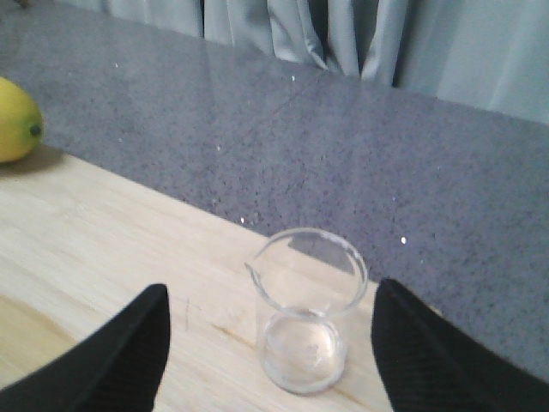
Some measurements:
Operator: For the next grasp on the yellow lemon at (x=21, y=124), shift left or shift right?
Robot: Left
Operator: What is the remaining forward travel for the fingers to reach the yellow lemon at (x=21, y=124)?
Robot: 201 millimeters
